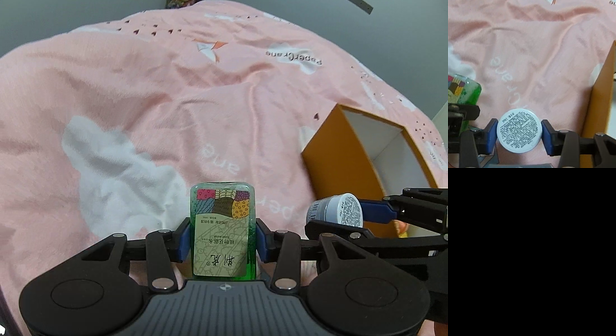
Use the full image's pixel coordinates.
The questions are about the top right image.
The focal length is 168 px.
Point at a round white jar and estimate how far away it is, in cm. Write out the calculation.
Pixel: (519, 130)
Edge pixels: (500, 118), (537, 143)
Span in pixels = √((537 - 500)² + (143 - 118)²) = 45 px
Physical span ≈ 3.4 cm
Depth = focal length · physical span / span in pixels = 168 · 3.4 / 45 = 12.7 cm
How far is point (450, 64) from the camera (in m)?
0.262
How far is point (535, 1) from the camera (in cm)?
36.5
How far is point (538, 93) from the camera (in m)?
0.264
